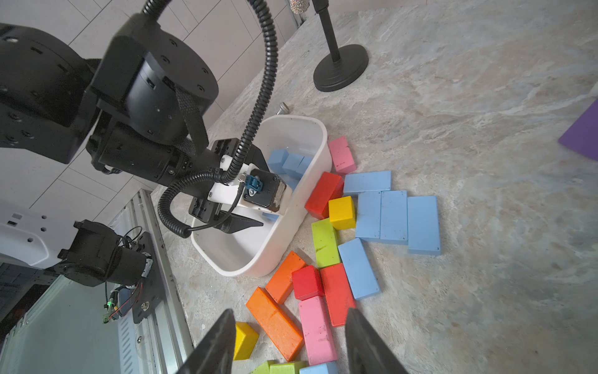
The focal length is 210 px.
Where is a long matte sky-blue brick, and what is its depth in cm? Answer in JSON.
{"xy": [422, 205], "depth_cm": 24.3}
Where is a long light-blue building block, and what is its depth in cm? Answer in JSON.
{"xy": [362, 182], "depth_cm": 29.2}
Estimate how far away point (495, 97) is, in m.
0.27
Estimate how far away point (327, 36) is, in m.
0.40
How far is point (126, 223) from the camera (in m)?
0.61
